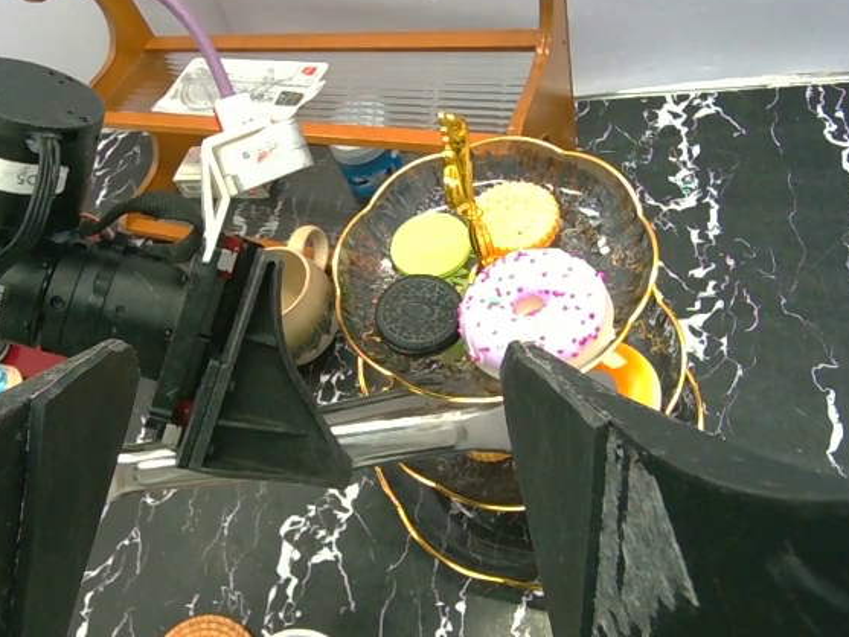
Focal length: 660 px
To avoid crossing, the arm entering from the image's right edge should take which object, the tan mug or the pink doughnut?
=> The pink doughnut
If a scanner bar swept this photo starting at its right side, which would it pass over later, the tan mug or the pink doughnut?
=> The tan mug
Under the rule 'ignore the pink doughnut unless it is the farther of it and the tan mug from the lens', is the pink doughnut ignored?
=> Yes
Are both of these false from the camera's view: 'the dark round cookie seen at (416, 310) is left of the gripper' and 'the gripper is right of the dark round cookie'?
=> Yes
